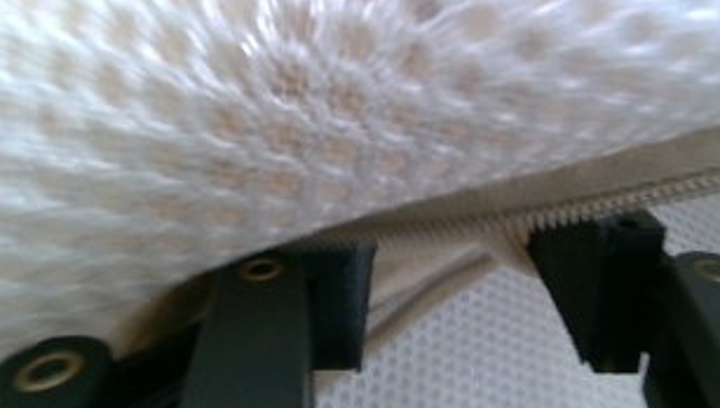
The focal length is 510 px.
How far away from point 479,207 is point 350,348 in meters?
0.03

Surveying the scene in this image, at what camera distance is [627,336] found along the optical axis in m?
0.08

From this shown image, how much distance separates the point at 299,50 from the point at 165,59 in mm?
18

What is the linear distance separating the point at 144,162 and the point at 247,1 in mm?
26

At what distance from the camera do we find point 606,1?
0.06 meters

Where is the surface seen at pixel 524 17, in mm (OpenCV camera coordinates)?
(21, -24, 62)

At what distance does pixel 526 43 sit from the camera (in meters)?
0.06

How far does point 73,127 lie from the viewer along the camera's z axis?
7.0 centimetres

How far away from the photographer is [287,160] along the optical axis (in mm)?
70

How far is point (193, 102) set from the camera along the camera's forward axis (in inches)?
2.72

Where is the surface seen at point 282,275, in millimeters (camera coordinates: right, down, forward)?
(-11, 10, 76)

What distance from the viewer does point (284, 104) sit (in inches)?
2.71

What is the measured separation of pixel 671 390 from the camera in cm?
6.8

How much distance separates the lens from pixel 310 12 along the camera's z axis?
68 mm

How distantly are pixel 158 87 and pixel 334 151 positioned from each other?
0.98 inches

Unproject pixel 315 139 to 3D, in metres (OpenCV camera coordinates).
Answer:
(-0.006, -0.009, 0.069)
